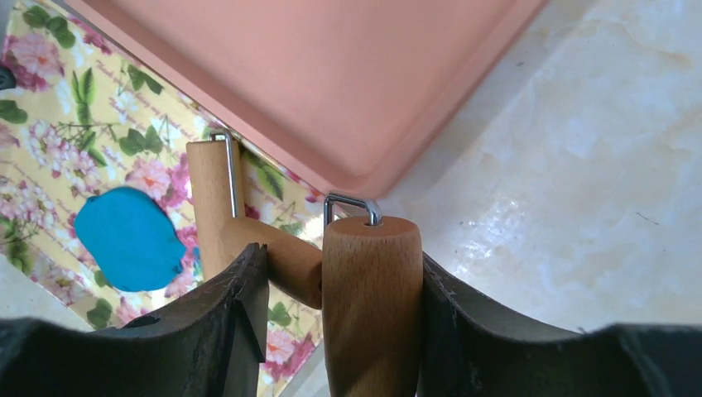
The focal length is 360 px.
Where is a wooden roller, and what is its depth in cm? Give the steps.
Position in the image: (372, 256)
Edges: (323, 306), (420, 306)
Size in pixels = 420 - 323 = 97 px
Real size ≈ 3.0 cm
Distance from the camera = focal length * real size / size in pixels = 360 * 3.0 / 97 = 11.1 cm
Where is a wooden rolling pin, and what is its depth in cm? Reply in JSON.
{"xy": [213, 190], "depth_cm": 21.3}
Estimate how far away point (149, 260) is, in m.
0.268
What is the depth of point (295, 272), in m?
0.126
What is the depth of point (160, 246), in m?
0.263
